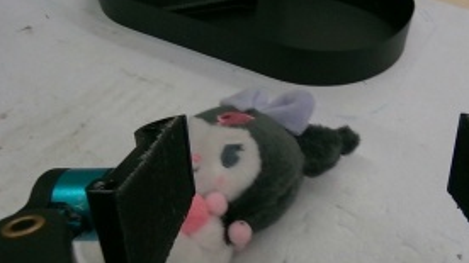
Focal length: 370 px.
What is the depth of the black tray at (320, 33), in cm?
31.0
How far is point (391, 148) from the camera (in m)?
0.23
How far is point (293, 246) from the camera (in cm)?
18.3
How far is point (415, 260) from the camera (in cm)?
18.0
